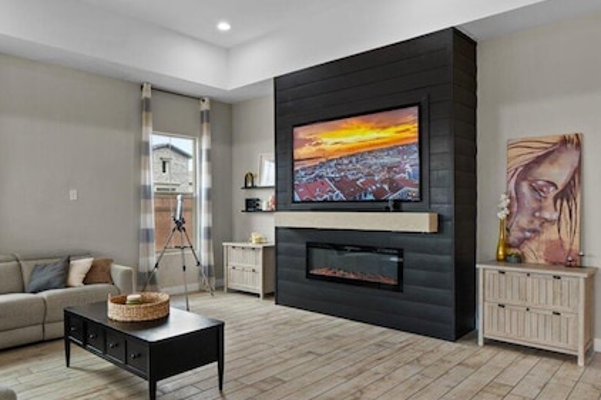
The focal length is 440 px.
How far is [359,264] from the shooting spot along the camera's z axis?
16.8ft

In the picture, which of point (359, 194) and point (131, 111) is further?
point (131, 111)

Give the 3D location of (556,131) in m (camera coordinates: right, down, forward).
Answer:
(2.39, -0.64, 4.39)

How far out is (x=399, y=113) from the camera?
4771mm

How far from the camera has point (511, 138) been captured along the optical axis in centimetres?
462

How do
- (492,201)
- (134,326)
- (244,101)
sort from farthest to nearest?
(244,101) → (492,201) → (134,326)

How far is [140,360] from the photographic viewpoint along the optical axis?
276 cm

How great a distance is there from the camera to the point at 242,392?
3.09 meters

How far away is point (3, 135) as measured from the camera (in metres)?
4.74

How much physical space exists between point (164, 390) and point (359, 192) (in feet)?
9.73

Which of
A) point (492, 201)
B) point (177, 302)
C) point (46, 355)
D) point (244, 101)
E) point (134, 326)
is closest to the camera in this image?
point (134, 326)

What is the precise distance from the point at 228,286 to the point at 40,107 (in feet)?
11.7

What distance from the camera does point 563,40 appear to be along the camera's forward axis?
14.4ft

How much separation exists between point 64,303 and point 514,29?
17.2ft

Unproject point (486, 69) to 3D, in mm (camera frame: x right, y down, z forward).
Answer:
(1914, -1357, 4803)

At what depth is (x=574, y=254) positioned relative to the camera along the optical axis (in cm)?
423

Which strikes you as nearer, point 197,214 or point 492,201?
point 492,201

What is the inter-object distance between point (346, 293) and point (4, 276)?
371cm

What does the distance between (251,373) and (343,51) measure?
3.67 m

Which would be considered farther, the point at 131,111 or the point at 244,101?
the point at 244,101

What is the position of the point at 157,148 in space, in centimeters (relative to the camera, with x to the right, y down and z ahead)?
(-214, -76, 644)

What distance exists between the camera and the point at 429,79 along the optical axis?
181 inches

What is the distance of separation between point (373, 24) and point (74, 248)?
445 cm
